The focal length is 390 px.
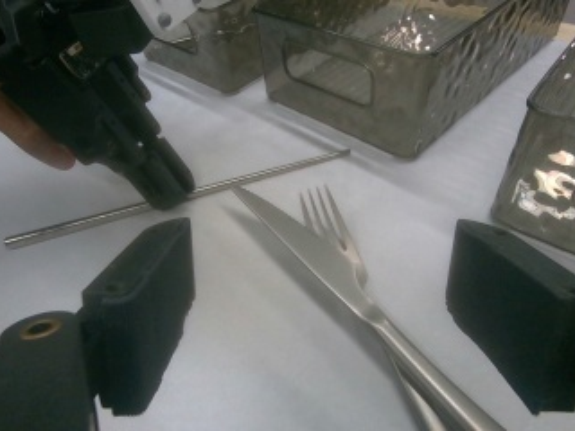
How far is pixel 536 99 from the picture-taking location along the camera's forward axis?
182mm

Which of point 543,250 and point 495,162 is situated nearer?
point 543,250

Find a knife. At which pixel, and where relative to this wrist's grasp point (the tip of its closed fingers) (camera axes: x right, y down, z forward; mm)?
[308,257], offset (3, 16, 97)

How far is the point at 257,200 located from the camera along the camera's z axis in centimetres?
23.8

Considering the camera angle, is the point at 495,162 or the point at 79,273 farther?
the point at 495,162

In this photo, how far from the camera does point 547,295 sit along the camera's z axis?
7.2cm

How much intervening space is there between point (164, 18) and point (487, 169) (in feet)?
0.708

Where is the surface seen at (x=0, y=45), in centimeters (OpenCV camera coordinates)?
(-12.6, -7.5, 17.0)

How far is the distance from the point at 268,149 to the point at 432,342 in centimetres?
17.8

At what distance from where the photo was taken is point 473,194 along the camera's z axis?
24.7 centimetres

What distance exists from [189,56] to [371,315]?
0.974 feet

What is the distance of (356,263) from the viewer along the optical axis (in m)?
0.217

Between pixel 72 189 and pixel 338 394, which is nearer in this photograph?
pixel 338 394

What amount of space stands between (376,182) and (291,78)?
111mm

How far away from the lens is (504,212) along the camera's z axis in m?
0.219

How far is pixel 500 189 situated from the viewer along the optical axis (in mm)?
214

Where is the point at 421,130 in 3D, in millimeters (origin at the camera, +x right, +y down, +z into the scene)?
(88, -56, 256)

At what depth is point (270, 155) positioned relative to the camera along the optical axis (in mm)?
294
